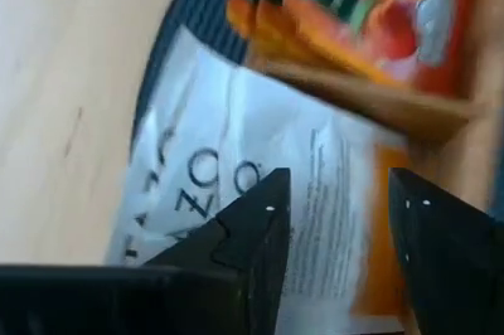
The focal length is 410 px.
the white sachet at (250,163) distance from fingertips: 1 inch
